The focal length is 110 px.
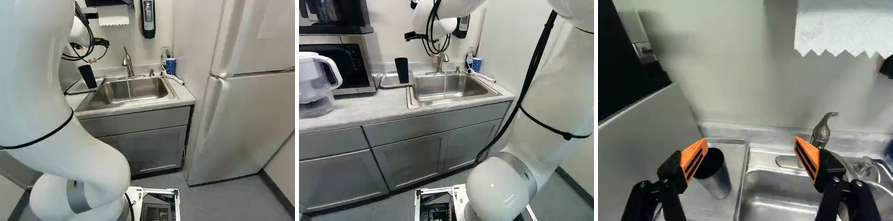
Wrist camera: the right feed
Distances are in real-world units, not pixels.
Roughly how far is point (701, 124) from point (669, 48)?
32.4 centimetres

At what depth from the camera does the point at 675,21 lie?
1.064ft

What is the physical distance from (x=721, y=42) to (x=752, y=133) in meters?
0.371

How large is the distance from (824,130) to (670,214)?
38.2 centimetres

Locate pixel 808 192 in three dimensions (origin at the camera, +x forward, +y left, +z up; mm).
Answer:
(455, -243, -323)

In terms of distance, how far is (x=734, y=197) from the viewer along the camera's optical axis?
36.1 centimetres

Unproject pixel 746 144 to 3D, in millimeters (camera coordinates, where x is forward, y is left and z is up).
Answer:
(526, 17, -143)

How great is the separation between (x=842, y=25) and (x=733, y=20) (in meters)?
0.276

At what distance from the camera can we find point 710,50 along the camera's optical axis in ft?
1.172

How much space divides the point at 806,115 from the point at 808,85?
122mm

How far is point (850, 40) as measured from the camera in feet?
0.456

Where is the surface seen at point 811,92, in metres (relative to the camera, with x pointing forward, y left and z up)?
(0.385, -0.217, 0.078)

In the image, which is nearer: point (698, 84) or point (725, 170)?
point (725, 170)

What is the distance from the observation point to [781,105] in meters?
0.433

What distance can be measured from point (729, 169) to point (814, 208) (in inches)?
16.35

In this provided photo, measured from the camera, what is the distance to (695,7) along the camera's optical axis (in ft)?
0.973

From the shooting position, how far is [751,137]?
52.3 centimetres

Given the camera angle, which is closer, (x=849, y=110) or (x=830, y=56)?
(x=830, y=56)

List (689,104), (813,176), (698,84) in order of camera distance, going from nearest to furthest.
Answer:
(813,176) < (698,84) < (689,104)

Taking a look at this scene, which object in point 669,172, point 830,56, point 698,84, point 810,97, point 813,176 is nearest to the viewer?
point 669,172

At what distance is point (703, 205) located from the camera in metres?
0.349

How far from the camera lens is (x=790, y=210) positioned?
48.1 cm

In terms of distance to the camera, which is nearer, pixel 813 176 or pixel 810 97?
pixel 813 176
